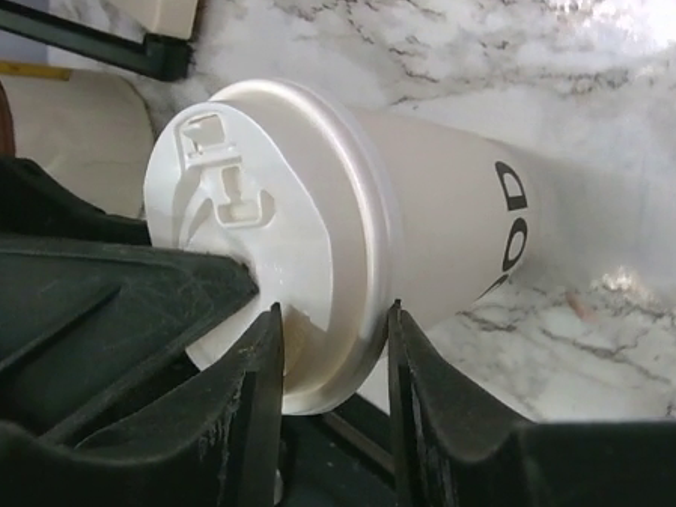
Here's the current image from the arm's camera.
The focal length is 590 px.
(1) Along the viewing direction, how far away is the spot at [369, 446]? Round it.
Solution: About 30 cm.
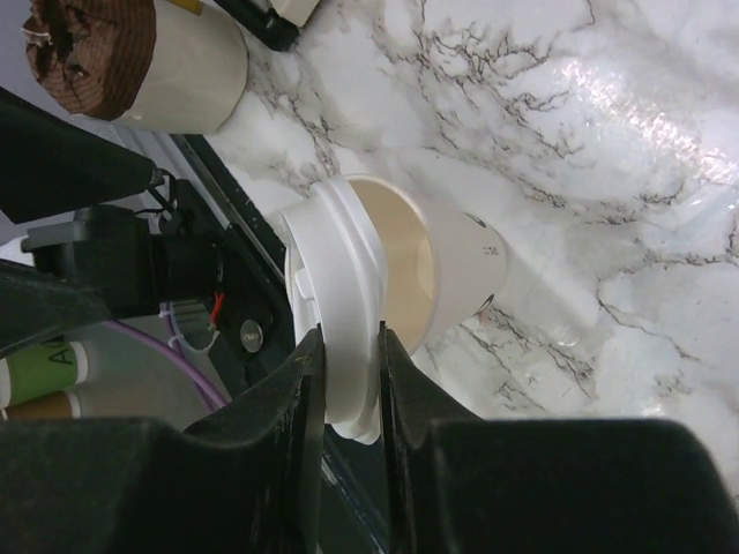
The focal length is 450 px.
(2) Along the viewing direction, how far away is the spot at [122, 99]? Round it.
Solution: About 34 cm.
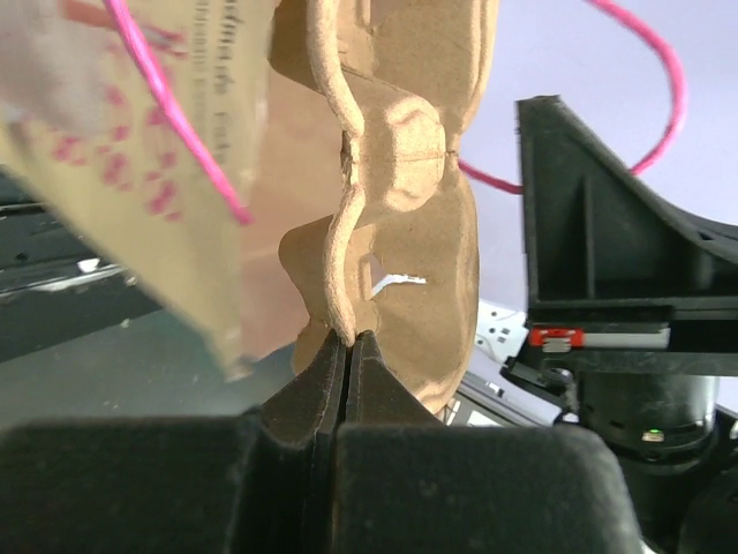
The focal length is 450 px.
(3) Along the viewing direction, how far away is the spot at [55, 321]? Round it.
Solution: About 38 cm.
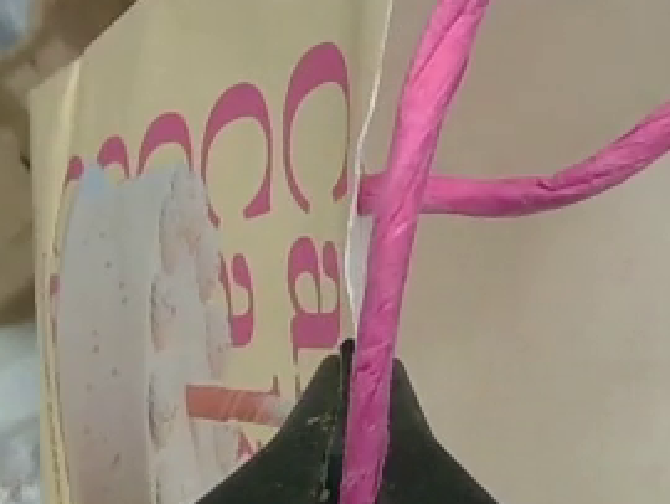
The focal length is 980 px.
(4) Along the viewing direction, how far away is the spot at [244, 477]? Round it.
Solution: About 10 cm.
